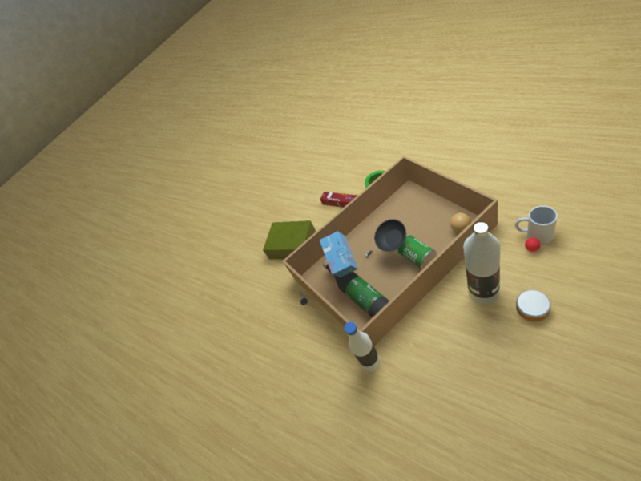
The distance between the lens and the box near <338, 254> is 4.2 ft.
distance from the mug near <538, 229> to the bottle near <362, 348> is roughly 2.1 ft
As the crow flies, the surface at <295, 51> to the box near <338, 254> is 6.1 ft.
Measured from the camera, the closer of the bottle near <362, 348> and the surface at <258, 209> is the bottle near <362, 348>.
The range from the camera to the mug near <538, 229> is 4.0 ft.
